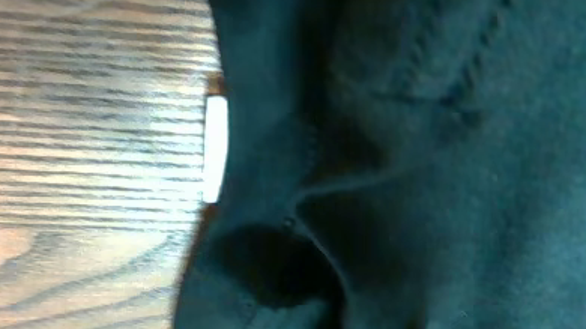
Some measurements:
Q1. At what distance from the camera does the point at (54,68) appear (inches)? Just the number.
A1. 3.7

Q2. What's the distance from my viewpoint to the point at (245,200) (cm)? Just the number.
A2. 11.4

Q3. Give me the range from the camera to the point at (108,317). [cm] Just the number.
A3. 13.9

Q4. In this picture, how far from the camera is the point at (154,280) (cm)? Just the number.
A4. 13.1

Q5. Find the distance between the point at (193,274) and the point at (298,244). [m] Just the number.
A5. 0.030

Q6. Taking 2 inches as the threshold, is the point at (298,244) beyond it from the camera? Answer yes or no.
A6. Yes.

